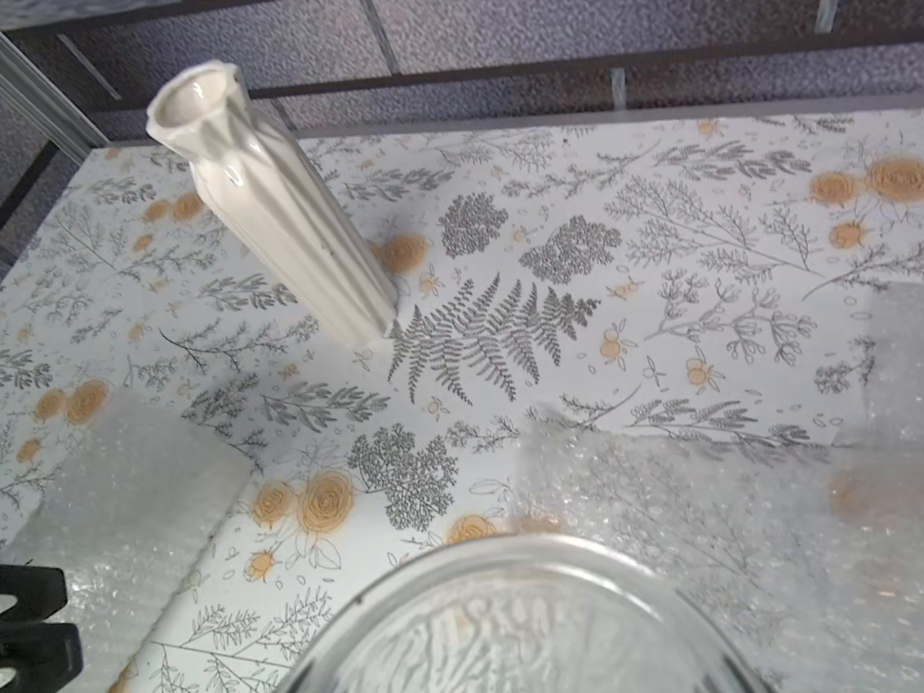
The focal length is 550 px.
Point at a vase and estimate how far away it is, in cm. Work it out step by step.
Position in the image: (264, 193)
Edge pixels: (239, 238), (318, 174)
Apparent size = √((318 − 239)² + (238 − 174)²) = 102 px
Real size ≈ 5.8 cm
Depth = focal length × real size ÷ apparent size = 550 × 5.8 ÷ 102 = 31.3 cm
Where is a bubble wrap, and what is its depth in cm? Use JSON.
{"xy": [133, 508], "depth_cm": 31.7}
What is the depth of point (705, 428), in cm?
32.5
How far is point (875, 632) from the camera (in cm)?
25.5
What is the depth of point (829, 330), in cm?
33.3
